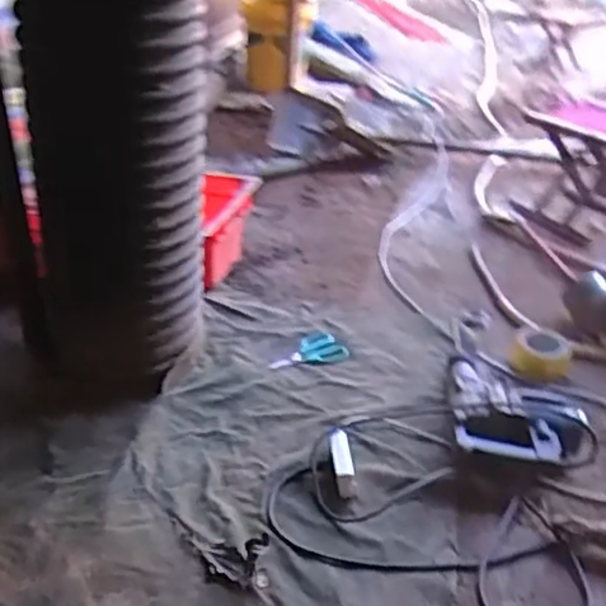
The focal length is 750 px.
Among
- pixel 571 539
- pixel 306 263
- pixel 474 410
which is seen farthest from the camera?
pixel 306 263

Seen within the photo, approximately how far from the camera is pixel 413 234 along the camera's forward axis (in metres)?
2.108

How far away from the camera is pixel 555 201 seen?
2162 millimetres

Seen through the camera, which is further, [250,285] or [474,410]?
[250,285]

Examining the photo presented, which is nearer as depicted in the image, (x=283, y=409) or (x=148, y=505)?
(x=148, y=505)

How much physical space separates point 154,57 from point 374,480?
789 mm

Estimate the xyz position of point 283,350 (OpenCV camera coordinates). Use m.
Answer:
(-0.044, 0.105, 1.659)

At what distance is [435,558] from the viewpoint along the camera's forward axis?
1192 mm

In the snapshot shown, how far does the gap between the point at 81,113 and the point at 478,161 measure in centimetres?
153.4

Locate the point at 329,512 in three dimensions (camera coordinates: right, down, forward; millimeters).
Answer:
(43, 348, 1234)

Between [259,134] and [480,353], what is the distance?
1.570m

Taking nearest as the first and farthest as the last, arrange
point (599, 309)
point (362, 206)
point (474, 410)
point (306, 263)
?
1. point (474, 410)
2. point (599, 309)
3. point (306, 263)
4. point (362, 206)

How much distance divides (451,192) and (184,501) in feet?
4.644

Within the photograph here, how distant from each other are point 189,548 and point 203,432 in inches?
10.79

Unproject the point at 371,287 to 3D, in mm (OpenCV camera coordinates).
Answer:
(163, -35, 1864)

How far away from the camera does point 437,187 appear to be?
2.385 m

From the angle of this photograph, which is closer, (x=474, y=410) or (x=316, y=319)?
(x=474, y=410)

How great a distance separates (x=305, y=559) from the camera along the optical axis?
3.831 feet

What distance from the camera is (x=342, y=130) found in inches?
102.54

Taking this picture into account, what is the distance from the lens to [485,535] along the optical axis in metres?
1.234

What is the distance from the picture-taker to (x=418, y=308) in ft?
5.935

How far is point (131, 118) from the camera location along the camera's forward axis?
51.31 inches

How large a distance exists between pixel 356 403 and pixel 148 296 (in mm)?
464
